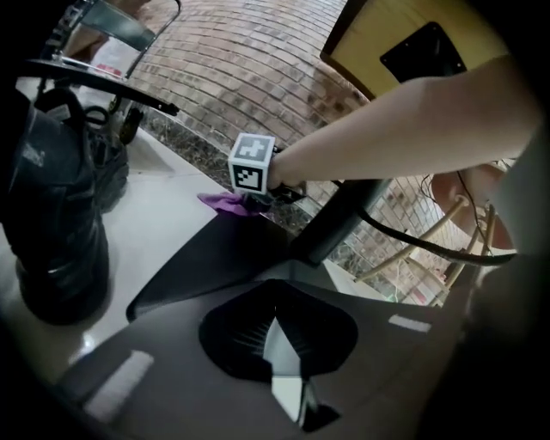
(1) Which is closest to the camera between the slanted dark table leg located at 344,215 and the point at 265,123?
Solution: the slanted dark table leg located at 344,215
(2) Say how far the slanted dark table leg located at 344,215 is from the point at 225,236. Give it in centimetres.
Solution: 21.3 centimetres
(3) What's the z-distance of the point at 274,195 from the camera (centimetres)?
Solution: 26.5 centimetres
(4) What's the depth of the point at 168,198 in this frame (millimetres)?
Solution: 243 millimetres
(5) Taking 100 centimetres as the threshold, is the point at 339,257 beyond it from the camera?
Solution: no
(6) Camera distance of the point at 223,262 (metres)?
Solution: 0.169 metres
